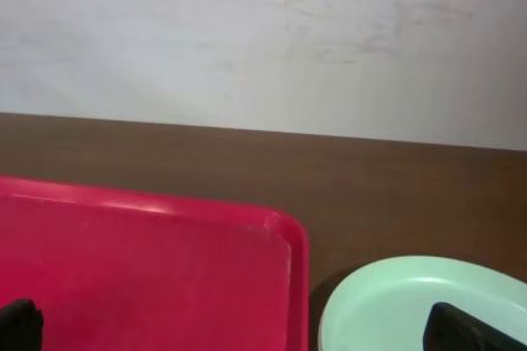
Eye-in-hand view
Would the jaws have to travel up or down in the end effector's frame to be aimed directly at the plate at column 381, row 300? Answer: down
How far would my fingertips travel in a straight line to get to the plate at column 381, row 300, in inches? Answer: 9.8 inches
